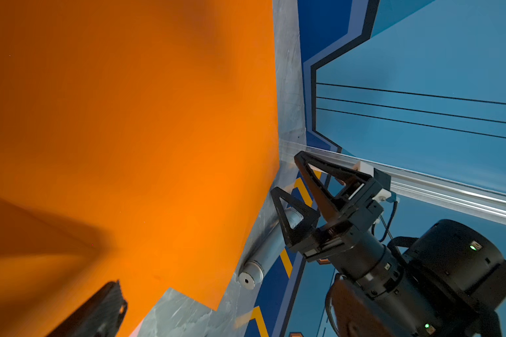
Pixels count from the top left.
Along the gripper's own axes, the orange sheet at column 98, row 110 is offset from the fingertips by 50 mm to the left, 68 mm up and 23 mm forward.
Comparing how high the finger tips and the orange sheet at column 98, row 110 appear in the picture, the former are lower.
